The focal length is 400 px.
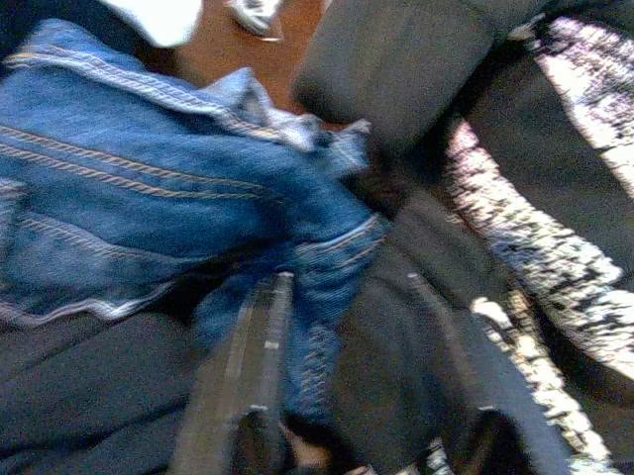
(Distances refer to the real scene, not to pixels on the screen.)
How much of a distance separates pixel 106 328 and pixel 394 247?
0.13 metres

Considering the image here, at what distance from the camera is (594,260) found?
0.504ft

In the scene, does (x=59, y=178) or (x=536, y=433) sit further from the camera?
(x=59, y=178)

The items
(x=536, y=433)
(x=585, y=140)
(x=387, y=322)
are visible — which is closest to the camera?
(x=536, y=433)

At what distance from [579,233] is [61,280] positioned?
8.76 inches

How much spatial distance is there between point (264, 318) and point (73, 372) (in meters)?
0.11

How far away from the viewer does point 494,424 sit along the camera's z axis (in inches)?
2.59

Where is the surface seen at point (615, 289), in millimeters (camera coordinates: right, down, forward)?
(113, 23, 148)

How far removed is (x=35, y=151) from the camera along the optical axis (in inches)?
6.75

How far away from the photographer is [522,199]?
178mm

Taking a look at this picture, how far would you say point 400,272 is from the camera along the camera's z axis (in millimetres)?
152

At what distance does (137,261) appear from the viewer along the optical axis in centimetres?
17.7

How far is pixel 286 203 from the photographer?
0.16 m

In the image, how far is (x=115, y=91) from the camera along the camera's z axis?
0.574ft

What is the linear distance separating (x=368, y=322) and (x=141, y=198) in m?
0.10

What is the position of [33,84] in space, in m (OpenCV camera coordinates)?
(-0.121, -0.062, 0.172)

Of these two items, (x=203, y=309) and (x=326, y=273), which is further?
(x=203, y=309)

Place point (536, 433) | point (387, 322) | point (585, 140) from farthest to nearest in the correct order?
point (585, 140) > point (387, 322) > point (536, 433)

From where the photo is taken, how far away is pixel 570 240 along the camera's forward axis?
160 mm

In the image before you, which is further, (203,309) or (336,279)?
(203,309)

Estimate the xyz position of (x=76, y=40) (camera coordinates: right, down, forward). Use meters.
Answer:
(-0.103, -0.081, 0.172)

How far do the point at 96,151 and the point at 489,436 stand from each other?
16.9cm

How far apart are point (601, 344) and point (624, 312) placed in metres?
0.01
